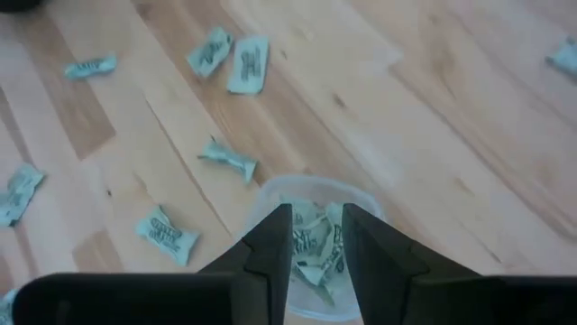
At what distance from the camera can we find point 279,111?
27.4cm

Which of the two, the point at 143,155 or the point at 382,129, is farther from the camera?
the point at 143,155

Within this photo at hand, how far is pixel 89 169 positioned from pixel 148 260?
11.5 centimetres

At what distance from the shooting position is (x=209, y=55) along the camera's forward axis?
0.293 meters

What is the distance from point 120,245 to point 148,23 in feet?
0.793

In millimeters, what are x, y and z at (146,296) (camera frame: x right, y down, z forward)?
(-18, 16, 36)

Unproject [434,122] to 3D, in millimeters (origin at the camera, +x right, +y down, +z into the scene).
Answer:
(123, -36, 248)

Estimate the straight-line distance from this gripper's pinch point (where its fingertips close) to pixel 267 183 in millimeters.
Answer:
150

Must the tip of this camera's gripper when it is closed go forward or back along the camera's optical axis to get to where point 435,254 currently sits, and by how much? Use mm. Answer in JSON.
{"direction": "back", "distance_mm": 41}

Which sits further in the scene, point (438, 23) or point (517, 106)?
point (438, 23)

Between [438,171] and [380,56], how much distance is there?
118 millimetres

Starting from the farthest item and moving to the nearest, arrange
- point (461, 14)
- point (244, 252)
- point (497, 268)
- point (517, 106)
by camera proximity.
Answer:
point (461, 14), point (517, 106), point (497, 268), point (244, 252)

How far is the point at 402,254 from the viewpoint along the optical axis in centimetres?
6.8

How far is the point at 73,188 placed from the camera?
0.943ft

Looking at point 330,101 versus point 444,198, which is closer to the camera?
point 444,198

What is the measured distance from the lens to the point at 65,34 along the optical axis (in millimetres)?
345

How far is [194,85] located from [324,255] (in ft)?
0.696

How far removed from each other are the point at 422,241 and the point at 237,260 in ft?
0.660

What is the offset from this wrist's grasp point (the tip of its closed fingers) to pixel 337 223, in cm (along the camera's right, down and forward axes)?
(2.1, 2.0, 8.3)

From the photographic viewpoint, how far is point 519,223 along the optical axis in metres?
0.218

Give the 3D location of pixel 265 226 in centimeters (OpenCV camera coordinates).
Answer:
(-0.7, 1.8, 8.4)

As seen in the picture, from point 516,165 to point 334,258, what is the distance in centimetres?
16.6

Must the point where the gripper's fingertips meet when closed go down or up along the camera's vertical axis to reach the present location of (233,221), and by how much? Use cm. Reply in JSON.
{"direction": "down", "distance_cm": 3.1}

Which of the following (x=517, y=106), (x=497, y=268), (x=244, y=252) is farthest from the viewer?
(x=517, y=106)

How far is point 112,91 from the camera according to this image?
1.021ft

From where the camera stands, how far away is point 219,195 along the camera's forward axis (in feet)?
0.858

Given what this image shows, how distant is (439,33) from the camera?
0.268m
